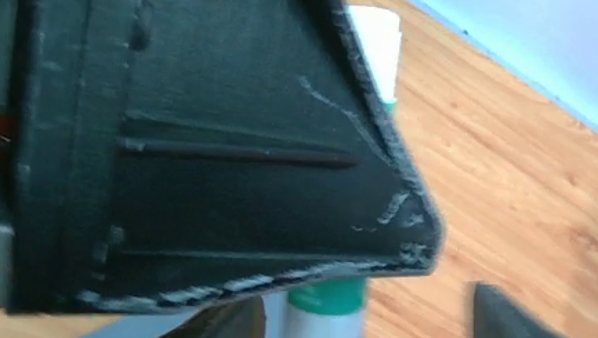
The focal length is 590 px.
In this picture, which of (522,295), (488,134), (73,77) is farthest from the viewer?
(488,134)

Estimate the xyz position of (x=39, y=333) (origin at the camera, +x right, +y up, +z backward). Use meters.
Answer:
(-0.169, -0.109, -0.401)

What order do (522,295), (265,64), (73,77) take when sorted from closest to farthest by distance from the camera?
1. (73,77)
2. (265,64)
3. (522,295)

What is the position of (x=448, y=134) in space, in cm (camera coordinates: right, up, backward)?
(15.2, 3.4, -59.3)

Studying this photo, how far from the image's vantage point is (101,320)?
414 millimetres

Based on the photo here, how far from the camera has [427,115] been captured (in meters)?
0.599

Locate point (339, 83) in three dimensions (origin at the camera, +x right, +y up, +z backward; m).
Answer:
(0.007, 0.014, -0.103)

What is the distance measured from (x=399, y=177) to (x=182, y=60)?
48mm

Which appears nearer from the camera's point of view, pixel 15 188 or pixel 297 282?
pixel 15 188

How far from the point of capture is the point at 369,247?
0.118m

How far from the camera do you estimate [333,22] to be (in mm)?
94

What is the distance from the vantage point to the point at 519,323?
4.15 inches

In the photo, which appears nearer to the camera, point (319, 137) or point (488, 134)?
point (319, 137)

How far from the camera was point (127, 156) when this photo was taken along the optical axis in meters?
0.086

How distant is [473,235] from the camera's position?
537 mm

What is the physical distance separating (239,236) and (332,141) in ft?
0.076

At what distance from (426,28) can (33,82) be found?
0.640 m

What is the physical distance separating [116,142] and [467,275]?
481 mm

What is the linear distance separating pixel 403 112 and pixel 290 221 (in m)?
0.500

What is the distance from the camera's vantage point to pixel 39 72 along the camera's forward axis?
0.222ft

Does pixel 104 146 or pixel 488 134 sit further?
pixel 488 134

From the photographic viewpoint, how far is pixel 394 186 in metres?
0.116
